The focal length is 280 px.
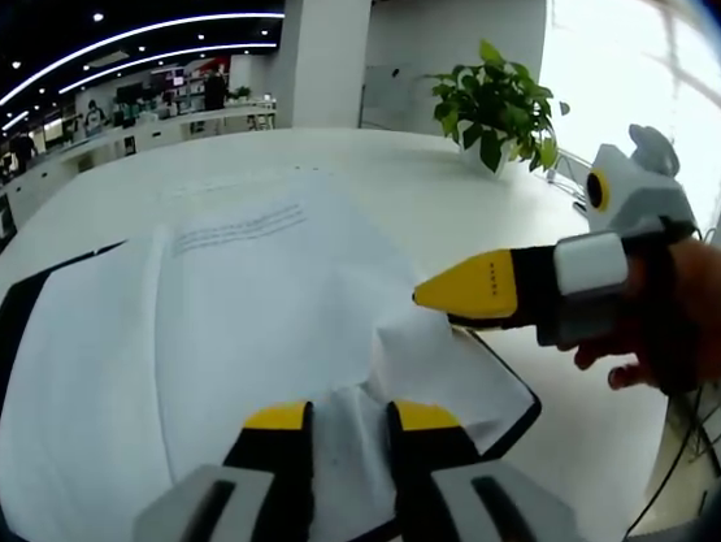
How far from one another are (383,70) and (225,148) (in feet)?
10.06

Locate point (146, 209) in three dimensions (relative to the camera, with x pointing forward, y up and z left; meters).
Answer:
(0.288, 0.088, 0.298)

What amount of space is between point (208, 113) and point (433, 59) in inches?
93.31

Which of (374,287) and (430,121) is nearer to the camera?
(374,287)

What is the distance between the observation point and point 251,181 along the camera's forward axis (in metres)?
0.39

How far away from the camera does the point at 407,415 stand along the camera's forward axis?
0.306ft

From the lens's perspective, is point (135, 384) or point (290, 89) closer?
point (135, 384)

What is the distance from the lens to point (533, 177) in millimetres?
812

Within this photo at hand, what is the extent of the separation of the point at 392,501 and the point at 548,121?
783 millimetres

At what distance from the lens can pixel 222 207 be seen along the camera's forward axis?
30.2cm

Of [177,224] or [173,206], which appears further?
[173,206]

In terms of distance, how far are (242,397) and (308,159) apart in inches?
19.30

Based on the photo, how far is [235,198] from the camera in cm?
32.7

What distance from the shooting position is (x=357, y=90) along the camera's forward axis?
2.44 meters

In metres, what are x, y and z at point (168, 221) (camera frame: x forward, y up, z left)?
(0.265, 0.061, 0.229)

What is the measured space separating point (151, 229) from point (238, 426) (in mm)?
267

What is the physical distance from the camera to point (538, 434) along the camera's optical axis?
11.6cm

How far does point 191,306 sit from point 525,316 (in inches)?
7.74

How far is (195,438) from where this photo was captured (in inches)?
3.58

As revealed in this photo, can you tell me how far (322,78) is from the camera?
2175 mm

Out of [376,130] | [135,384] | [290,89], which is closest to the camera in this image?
[135,384]

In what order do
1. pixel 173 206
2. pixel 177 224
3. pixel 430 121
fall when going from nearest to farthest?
1. pixel 177 224
2. pixel 173 206
3. pixel 430 121

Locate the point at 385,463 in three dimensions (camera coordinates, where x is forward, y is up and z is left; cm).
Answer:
(8.9, -7.7, -1.1)
